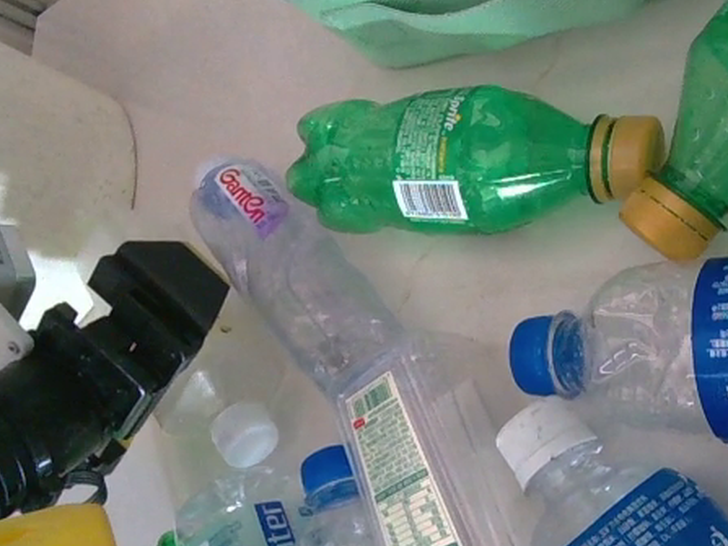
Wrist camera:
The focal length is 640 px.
Going by the photo, to move the green bottle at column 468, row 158 to where the yellow cap at column 653, row 212 is, would you go right or left?
right
Is the yellow cap at column 653, row 212 broader than 3.9 centimeters? Answer yes or no.
no
